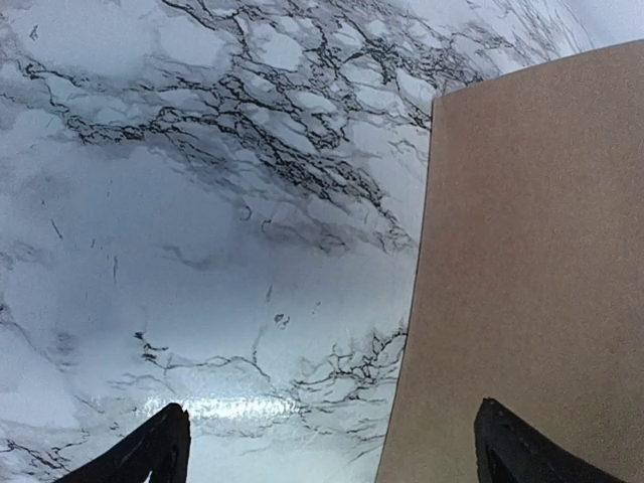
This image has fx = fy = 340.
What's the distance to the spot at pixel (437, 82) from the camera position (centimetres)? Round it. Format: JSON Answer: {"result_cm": 20}
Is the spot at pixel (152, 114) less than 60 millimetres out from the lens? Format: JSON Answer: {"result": false}
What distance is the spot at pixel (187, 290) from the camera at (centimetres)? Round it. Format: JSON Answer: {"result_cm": 13}
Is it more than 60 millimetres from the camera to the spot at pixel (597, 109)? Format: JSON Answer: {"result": true}
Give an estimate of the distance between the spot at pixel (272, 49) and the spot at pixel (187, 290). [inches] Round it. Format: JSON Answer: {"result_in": 5}
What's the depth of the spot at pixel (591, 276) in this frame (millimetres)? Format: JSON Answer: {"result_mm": 104}
